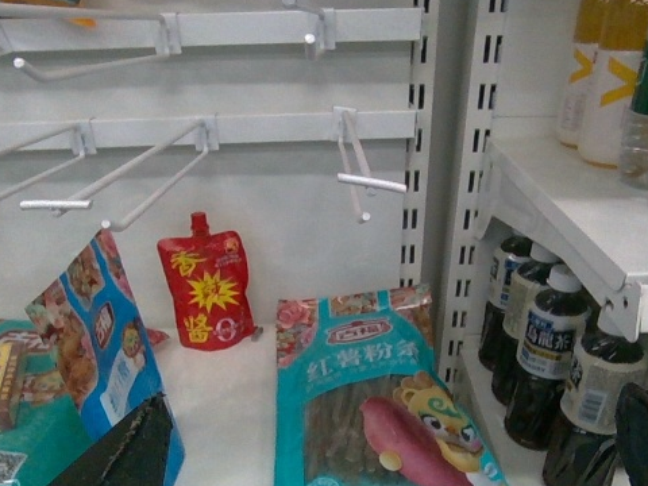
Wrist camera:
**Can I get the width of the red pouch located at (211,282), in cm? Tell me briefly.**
The red pouch located at (211,282) measures 9.4cm across.

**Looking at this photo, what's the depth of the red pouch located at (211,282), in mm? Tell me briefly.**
The red pouch located at (211,282) appears at a camera distance of 643mm.

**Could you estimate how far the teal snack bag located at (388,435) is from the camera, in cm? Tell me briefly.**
The range from the camera to the teal snack bag located at (388,435) is 47.8cm.

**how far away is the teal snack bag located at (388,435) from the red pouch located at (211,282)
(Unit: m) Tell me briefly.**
Straight-line distance, the red pouch located at (211,282) to the teal snack bag located at (388,435): 0.290m.

